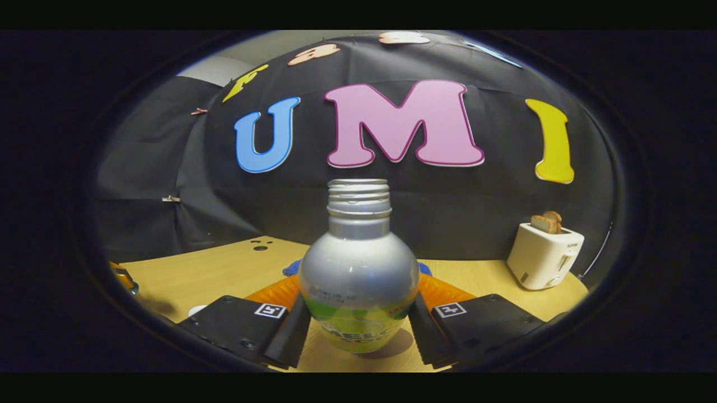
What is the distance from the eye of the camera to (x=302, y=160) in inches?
19.05

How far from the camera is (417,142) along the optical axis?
1.243 feet

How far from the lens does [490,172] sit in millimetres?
339

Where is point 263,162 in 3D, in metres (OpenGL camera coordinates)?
(-0.317, 0.165, -0.512)

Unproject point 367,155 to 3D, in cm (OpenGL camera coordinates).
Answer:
(2.0, 14.3, -42.5)

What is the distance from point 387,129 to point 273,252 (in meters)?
0.58

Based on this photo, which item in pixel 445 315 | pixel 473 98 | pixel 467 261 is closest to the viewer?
pixel 445 315

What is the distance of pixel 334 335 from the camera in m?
0.09

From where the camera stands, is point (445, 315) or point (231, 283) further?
point (231, 283)

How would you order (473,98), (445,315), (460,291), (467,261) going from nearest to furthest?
(445,315) → (460,291) → (473,98) → (467,261)

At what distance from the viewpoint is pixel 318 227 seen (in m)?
0.56

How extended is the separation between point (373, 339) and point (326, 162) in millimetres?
455

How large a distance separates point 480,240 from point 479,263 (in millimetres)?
90

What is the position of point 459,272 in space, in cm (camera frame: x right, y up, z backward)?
(26.3, -20.1, -39.1)

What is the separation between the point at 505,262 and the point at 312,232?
64.3 centimetres

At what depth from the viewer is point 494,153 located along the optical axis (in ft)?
1.05

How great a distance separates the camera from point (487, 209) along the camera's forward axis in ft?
1.21

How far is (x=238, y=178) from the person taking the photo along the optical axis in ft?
1.78

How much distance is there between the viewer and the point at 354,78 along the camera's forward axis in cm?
38.4

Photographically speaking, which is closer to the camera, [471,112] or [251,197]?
[471,112]

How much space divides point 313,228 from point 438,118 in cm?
51.1

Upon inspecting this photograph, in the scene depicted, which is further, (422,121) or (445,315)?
(422,121)

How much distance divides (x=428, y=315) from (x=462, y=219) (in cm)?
40.4
